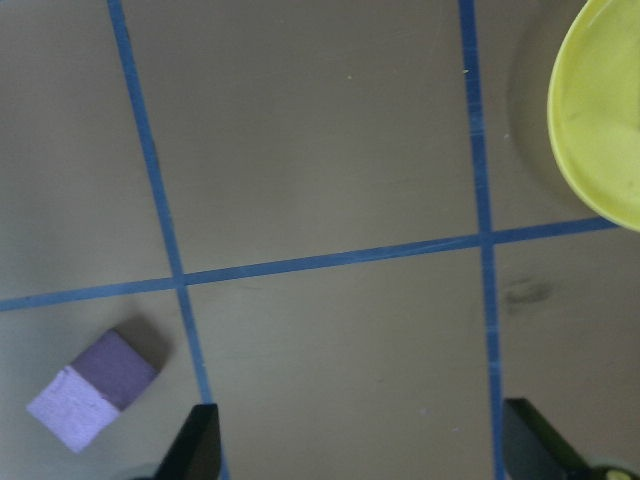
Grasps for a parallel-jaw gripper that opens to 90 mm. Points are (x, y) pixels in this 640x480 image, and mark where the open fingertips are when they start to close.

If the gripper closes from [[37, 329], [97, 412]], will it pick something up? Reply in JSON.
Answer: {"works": false, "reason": "finger_hits_object"}

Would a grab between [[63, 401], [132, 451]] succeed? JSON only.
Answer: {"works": false, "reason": "finger_hits_object"}

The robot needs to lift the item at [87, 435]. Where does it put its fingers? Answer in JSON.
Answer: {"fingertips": [[58, 357], [131, 419]]}

